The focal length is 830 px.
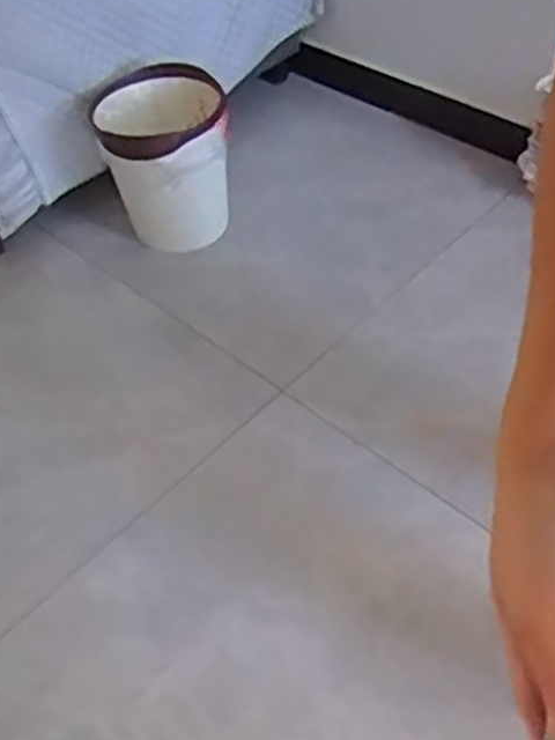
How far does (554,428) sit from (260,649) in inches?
34.03

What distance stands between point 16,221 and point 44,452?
0.496 metres

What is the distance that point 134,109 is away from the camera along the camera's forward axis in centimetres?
158.7

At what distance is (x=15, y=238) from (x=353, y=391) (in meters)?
0.745

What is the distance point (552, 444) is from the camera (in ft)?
1.206

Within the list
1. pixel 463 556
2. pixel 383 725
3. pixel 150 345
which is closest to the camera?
pixel 383 725

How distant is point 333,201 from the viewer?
1976mm

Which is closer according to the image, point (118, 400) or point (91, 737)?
point (91, 737)

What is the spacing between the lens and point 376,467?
129.4 cm

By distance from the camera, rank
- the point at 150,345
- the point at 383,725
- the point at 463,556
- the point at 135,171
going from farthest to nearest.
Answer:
the point at 150,345 > the point at 135,171 > the point at 463,556 > the point at 383,725

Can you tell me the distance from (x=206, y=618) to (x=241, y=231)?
0.925 meters

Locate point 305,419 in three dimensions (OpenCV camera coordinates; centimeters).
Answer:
(4.7, 8.1, 137.1)

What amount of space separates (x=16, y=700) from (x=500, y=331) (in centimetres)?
100.5

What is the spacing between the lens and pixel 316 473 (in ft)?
4.282

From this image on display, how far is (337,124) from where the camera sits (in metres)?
2.057

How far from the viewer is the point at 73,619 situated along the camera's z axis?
1177 mm

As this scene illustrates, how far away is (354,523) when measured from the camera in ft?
4.088

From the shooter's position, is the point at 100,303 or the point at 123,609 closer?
the point at 123,609

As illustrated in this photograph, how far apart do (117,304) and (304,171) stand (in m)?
0.587

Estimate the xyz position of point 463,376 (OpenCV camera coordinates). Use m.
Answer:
(0.334, 0.011, 1.484)

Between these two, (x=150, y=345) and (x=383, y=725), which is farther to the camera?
(x=150, y=345)

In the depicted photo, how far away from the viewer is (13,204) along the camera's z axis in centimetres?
162.5

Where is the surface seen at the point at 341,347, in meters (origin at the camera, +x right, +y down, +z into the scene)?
(0.115, -0.041, 1.484)
